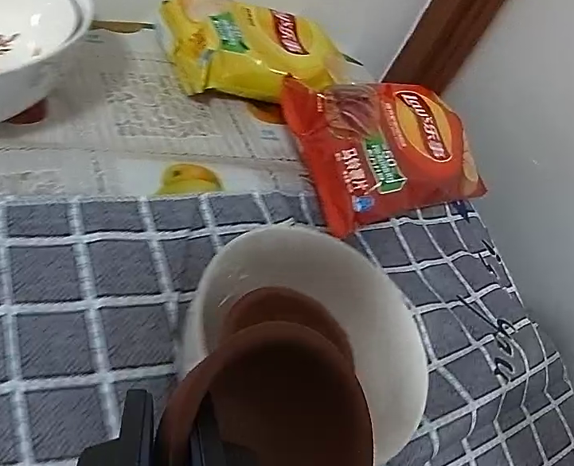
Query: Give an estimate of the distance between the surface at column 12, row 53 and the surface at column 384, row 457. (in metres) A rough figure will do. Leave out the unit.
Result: 0.35
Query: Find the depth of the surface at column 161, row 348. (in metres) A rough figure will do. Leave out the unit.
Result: 0.23
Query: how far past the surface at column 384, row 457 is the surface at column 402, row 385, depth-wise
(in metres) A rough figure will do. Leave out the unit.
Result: 0.04
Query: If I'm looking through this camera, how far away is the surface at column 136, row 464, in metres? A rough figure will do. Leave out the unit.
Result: 0.08
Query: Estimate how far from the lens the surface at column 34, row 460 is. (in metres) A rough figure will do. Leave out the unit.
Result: 0.17
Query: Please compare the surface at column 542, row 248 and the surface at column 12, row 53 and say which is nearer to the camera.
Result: surface at column 12, row 53
